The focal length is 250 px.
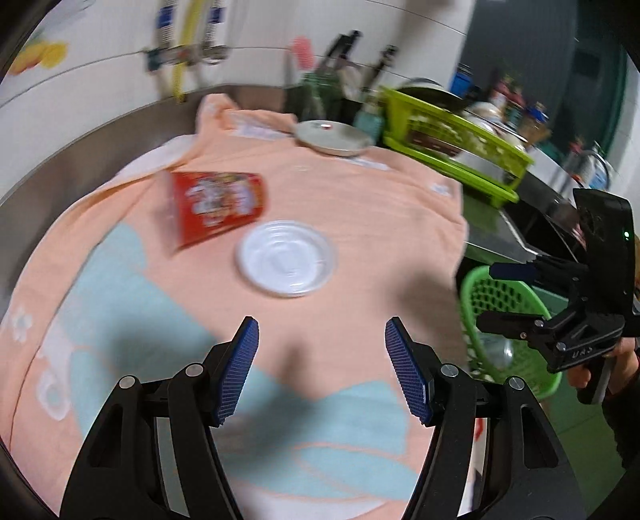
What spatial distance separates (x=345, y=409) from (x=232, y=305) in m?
0.128

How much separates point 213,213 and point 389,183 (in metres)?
0.320

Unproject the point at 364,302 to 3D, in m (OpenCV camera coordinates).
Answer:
(0.041, 0.043, 0.235)

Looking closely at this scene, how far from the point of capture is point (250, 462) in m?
0.118

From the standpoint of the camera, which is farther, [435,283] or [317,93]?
[317,93]

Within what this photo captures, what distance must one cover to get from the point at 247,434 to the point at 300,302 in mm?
125

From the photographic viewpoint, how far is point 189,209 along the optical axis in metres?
0.196

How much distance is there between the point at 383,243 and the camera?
1.001 ft

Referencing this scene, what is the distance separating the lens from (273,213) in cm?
30.7

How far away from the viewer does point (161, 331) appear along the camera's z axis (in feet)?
0.556

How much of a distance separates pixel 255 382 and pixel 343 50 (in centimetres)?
84.6

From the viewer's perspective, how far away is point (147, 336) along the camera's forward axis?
162 millimetres

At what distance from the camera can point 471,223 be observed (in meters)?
0.432

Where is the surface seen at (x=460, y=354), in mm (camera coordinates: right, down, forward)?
(141, 98, 209)

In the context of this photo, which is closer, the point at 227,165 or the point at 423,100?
the point at 227,165

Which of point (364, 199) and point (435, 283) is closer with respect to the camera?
point (435, 283)

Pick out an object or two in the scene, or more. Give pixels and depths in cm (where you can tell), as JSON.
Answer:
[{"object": "green mesh basket", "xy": [472, 288]}, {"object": "red printed paper cup", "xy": [217, 204], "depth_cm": 21.8}, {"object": "lime-green dish rack", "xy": [452, 140], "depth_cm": 44.8}, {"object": "grey-white pan lid", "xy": [332, 137], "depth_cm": 54.6}, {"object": "white plastic lid", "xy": [286, 258], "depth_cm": 24.8}, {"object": "peach towel", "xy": [379, 224], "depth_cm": 33.3}]

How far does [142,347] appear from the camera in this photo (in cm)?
15.4
